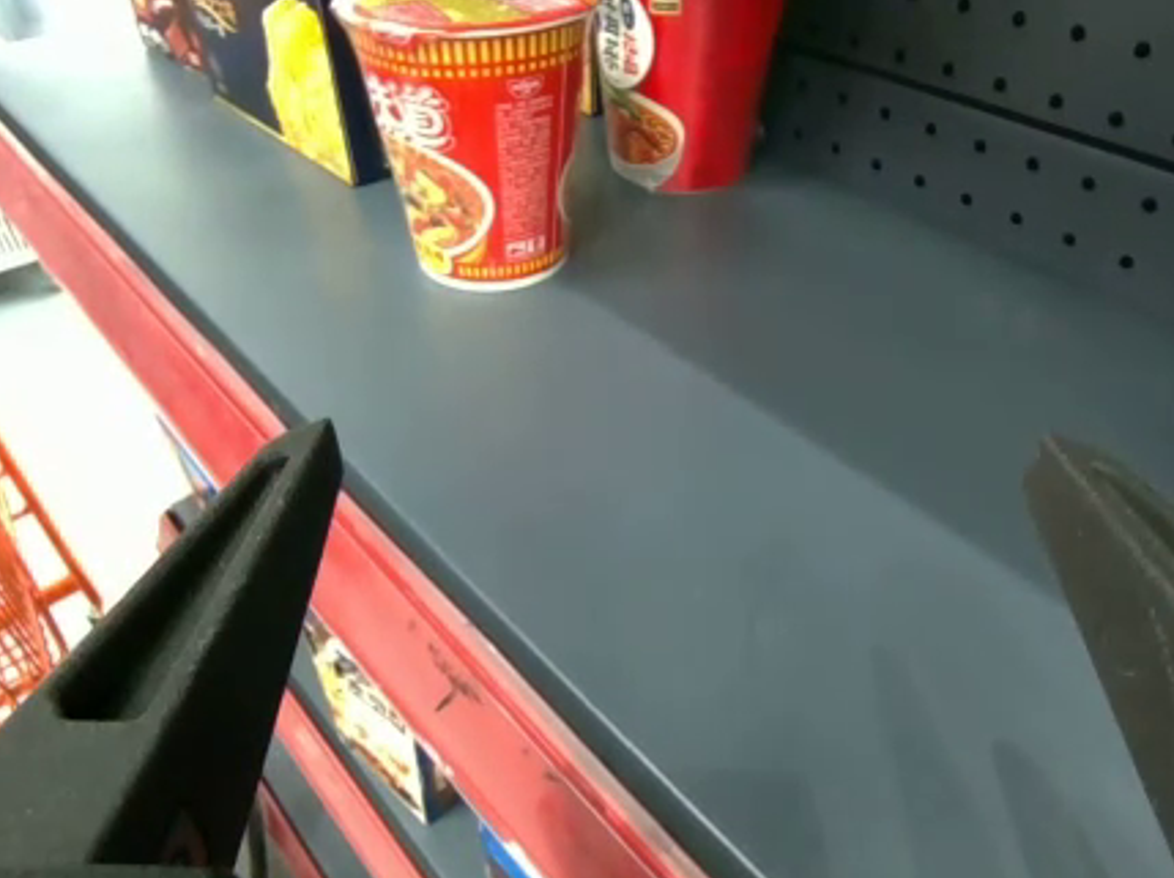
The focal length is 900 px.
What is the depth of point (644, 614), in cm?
26.9
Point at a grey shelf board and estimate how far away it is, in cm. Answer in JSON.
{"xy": [693, 444], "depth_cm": 32.4}
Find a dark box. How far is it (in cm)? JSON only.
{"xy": [280, 61], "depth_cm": 46.1}
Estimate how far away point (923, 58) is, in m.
0.41
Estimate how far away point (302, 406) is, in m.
0.33
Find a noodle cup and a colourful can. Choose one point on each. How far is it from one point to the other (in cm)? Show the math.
Noodle cup: pixel (474, 53), depth ~ 33.7 cm
Colourful can: pixel (688, 42), depth ~ 42.7 cm
Difference across the image ~ 9.9 cm
Depth difference = 42.7 - 33.7 = 9.0 cm
Straight-line distance = sqrt(difference across the image**2 + depth difference**2) = sqrt(9.9**2 + 9.0**2) = 13.4 cm
